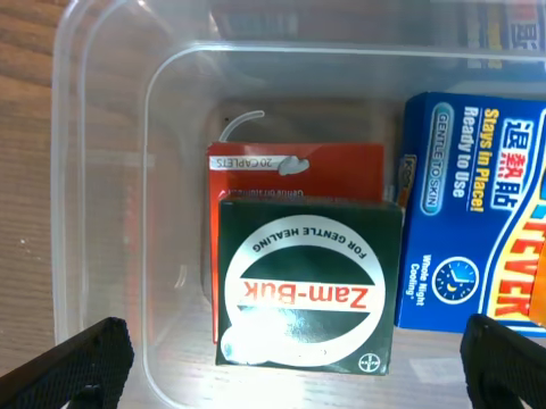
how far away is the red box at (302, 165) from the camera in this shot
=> Approximately 15.0 centimetres.
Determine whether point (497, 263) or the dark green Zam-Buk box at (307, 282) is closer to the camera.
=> The dark green Zam-Buk box at (307, 282).
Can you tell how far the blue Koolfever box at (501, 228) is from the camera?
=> Approximately 15.3 centimetres.
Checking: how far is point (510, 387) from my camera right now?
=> Approximately 7.3 centimetres.
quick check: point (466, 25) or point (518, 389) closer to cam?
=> Point (518, 389).
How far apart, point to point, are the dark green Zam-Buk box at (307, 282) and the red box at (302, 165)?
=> Approximately 4.8 centimetres.
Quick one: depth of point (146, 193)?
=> Approximately 18.7 centimetres.
